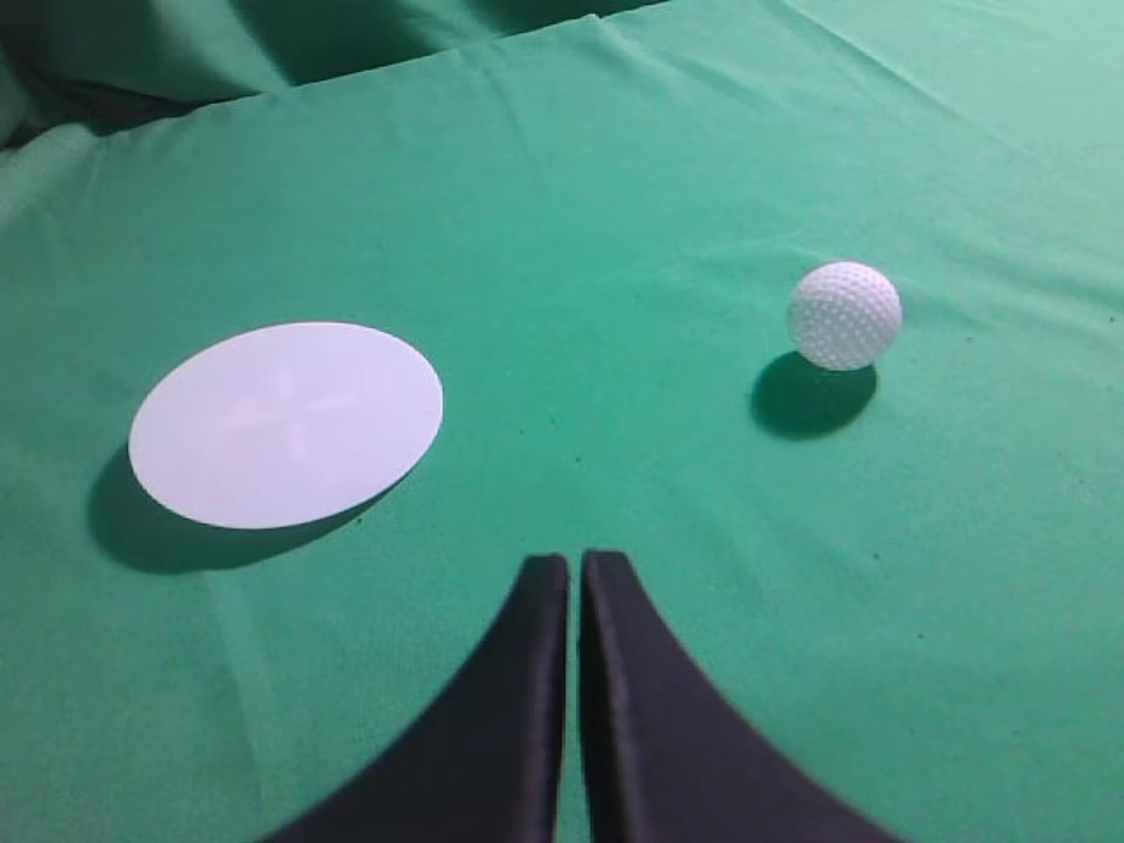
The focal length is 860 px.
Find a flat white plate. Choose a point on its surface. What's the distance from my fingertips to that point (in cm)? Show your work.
Where the fingertips would meet: at (578, 620), depth: about 12.0 cm
Flat white plate: at (283, 424), depth: about 34.6 cm
Forward = object depth - fingertip depth = 34.6 - 12.0 = 22.6 cm
Right of the fingertips: about -11.4 cm
Down from the fingertips: about -1.9 cm
Distance = sqrt(forward^2 + right^2 + down^2) = sqrt(22.6^2 + (-11.4)^2 + (-1.9)^2) = 25.4 cm
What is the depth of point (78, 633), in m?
0.29
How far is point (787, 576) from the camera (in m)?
0.27
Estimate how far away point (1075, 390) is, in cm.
30.7
